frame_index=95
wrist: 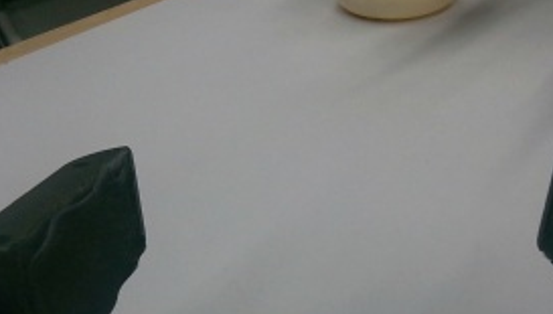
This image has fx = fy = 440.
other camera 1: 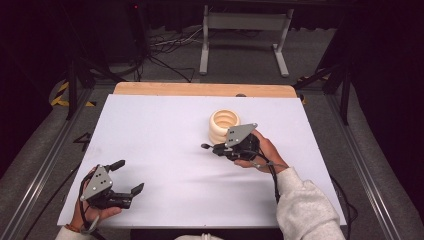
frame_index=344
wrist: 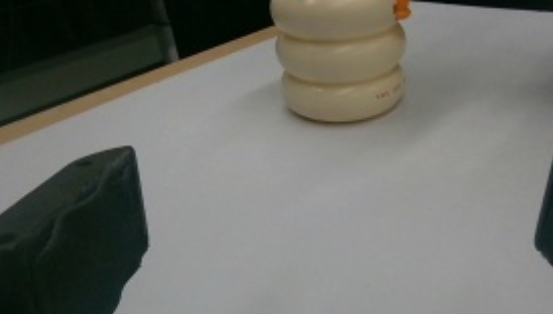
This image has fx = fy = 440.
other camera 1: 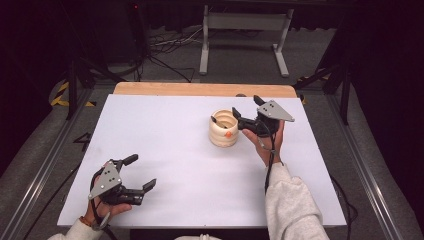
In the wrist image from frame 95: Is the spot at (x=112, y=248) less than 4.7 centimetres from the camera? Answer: no
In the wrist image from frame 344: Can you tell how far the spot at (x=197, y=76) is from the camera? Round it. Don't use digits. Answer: fifty centimetres
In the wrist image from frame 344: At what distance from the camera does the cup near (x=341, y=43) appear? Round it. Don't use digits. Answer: thirty-two centimetres
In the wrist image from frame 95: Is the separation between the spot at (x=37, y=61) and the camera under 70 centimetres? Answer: yes
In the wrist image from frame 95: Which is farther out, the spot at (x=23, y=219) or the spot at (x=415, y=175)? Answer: the spot at (x=415, y=175)
